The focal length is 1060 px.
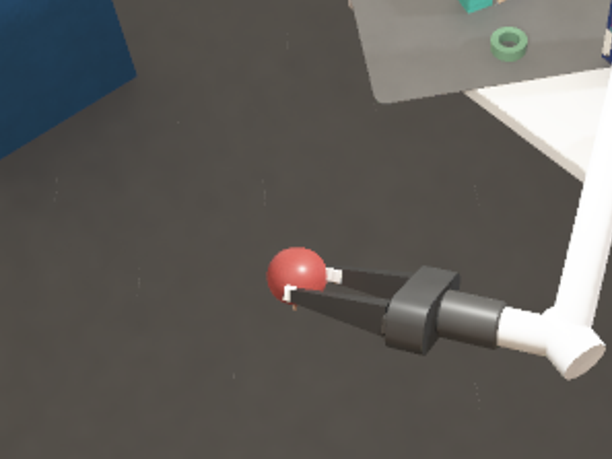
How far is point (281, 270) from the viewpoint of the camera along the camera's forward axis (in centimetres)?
118.4

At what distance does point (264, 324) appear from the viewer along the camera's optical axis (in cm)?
239.6

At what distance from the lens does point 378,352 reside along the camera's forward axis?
2323mm

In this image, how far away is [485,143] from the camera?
2626mm

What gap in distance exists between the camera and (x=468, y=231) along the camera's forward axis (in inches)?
97.59

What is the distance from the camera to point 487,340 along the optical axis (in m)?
1.11

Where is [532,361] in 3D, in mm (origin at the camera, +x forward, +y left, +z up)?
(2270, -486, -284)

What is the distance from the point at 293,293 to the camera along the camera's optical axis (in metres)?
1.17

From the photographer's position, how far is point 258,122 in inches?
107.99

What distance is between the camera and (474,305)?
111.7 centimetres
